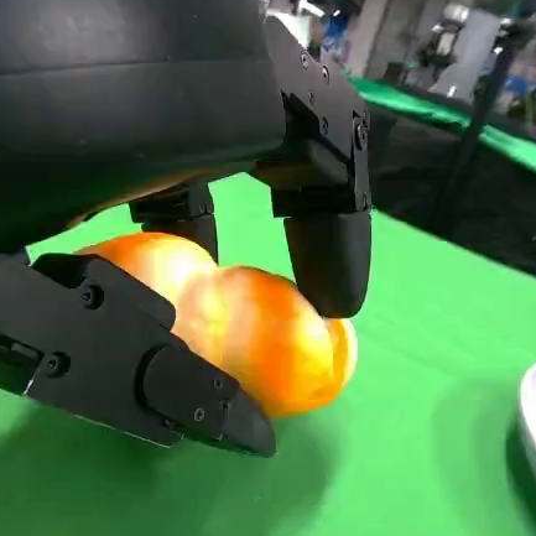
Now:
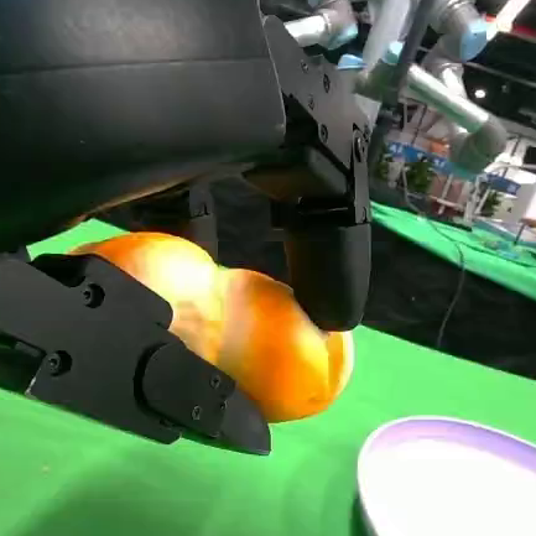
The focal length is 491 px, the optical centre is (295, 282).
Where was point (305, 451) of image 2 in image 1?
[447, 383]
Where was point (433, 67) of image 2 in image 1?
out of view
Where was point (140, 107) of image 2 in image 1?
on the gripper
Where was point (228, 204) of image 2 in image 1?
hidden
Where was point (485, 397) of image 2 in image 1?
out of view
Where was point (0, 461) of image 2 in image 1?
hidden
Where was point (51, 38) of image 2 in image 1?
on the gripper
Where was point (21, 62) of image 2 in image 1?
on the gripper
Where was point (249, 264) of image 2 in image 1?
hidden
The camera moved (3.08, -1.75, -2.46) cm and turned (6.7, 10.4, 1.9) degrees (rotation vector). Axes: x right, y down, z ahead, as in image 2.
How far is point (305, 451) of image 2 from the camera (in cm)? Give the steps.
Same point in image 1: (447, 383)
Lens distortion: small
Without the rotation = (447, 383) rotated by (-6.7, -10.4, -1.9) degrees = (361, 436)
Disparity in x = 361 - 305 = 56 px
Pixels from centre = 361 - 295 = 66 px
Depth = (focal length * move right - pixels from centre * move ahead) / disparity = (491 * 3.08 - 66 * (-2.46)) / 56 = (1512.28 - (-162.36)) / 56 = 1674.64 / 56 = 29.9 cm
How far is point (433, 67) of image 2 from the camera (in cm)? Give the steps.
Same point in image 1: out of view, so can't triangulate
Depth by eye: about 170.2 cm
